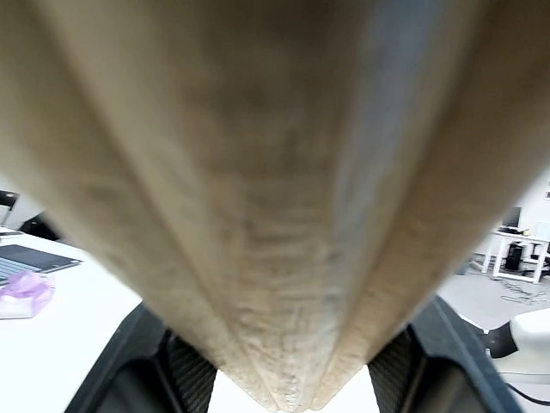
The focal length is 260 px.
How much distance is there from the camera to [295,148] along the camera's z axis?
0.126 feet

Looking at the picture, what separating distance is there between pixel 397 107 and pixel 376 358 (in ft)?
0.200

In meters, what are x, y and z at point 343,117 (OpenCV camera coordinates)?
(0.009, -0.015, 0.038)

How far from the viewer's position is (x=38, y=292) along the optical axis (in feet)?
1.917

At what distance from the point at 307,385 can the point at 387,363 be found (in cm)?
2.4

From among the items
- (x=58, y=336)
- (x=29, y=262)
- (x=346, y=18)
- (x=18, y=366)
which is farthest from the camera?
(x=29, y=262)

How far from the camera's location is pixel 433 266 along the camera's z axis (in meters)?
0.047

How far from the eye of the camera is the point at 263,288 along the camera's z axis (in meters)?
0.051

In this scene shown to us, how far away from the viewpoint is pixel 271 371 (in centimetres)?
7.0

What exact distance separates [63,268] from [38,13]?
1031 mm

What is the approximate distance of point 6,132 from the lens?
0.035m

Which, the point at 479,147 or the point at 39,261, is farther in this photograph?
the point at 39,261

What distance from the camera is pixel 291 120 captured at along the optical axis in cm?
3.8

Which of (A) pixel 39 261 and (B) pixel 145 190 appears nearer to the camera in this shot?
(B) pixel 145 190

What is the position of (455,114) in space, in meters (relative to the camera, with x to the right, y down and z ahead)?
(0.025, -0.016, 0.038)

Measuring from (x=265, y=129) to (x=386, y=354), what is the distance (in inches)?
2.33

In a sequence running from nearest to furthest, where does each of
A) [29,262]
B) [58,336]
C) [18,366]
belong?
1. [18,366]
2. [58,336]
3. [29,262]

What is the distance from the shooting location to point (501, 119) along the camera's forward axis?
37 millimetres

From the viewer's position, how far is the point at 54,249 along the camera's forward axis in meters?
0.954

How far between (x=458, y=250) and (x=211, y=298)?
0.159ft

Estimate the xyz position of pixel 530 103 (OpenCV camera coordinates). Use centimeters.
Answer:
(3.5, -1.7, 3.7)

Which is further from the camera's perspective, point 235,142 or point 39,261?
point 39,261

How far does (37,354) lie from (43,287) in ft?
0.646
